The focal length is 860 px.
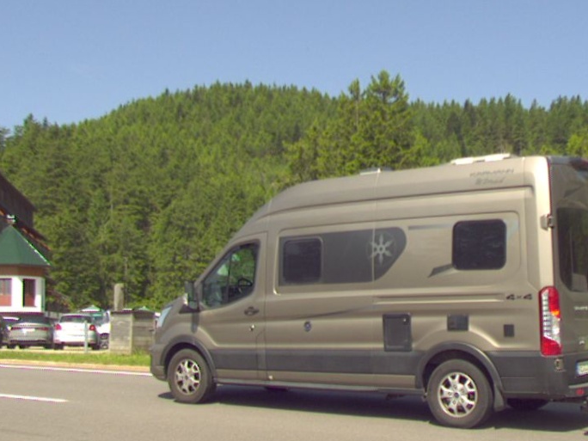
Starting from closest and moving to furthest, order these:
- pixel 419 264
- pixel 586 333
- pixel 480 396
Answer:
pixel 586 333, pixel 480 396, pixel 419 264

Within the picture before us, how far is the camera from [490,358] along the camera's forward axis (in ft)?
26.8

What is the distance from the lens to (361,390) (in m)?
9.16

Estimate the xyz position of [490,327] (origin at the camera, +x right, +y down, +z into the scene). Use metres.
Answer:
(1.92, 1.01, 8.22)

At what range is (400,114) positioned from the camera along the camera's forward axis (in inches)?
2767

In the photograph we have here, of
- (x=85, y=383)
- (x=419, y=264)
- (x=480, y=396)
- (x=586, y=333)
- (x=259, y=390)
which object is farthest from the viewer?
(x=85, y=383)

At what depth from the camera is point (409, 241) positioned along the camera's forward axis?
890 cm

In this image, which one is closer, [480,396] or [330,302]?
[480,396]

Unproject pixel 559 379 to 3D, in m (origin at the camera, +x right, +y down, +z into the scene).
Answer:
(2.65, 1.54, 8.37)

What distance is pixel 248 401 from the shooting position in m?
10.1

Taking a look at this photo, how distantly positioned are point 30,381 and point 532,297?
949 cm

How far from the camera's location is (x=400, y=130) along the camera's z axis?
222 feet

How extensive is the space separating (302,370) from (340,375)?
20.1 inches

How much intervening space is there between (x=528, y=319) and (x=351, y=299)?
2.00m

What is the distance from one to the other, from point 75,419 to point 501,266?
16.3 feet

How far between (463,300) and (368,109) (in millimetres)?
60663

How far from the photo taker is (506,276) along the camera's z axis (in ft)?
26.8

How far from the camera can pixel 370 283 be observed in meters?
9.12

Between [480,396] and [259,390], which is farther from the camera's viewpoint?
[259,390]

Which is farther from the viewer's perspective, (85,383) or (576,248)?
(85,383)

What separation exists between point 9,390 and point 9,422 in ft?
11.4

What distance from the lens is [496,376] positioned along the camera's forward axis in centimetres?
826

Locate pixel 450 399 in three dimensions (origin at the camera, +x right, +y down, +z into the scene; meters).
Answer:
(1.58, 1.75, 8.48)
